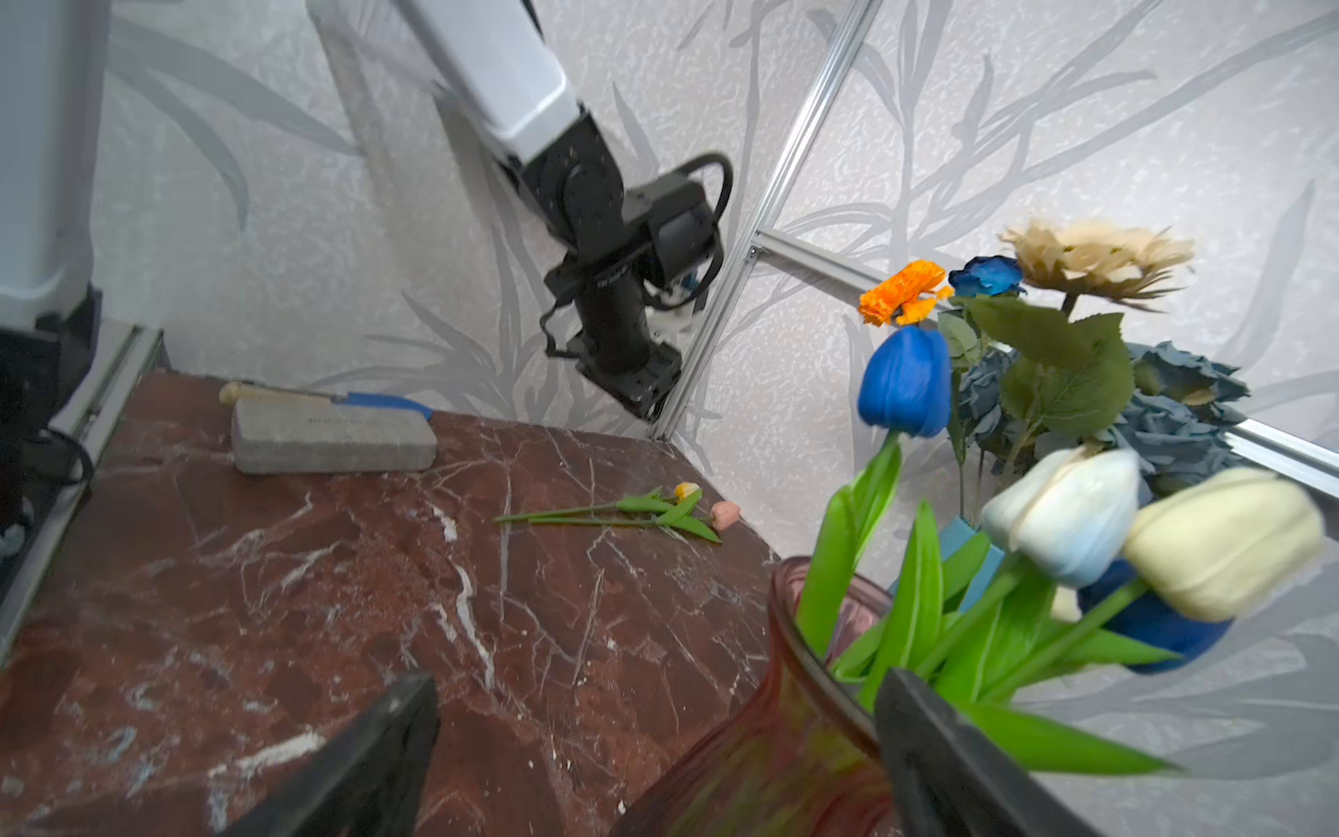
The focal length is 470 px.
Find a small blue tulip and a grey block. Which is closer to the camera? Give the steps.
Small blue tulip: at (904, 388), depth ~ 18.7 cm
Grey block: at (290, 437), depth ~ 41.0 cm
Compare the depths: 18.7 < 41.0
Answer: small blue tulip
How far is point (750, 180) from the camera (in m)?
0.811
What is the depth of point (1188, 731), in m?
0.433
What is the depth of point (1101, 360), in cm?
33.5
